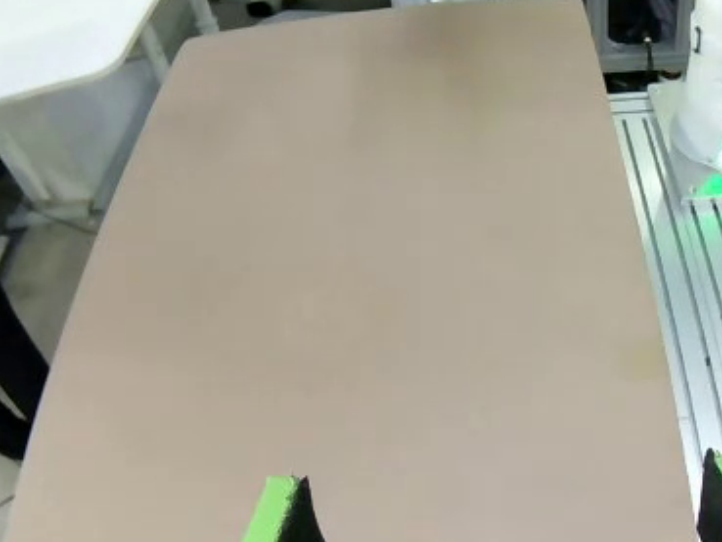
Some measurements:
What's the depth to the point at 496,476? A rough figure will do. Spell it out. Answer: five hundred thirty-four millimetres
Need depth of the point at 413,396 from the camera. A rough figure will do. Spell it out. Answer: five hundred ninety-five millimetres
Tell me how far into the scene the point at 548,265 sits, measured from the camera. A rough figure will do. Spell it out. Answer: six hundred fifty-one millimetres
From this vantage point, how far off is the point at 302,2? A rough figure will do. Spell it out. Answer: two thousand seven hundred four millimetres
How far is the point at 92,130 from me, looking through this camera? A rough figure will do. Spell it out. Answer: two thousand three hundred twenty-six millimetres
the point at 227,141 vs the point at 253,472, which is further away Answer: the point at 227,141
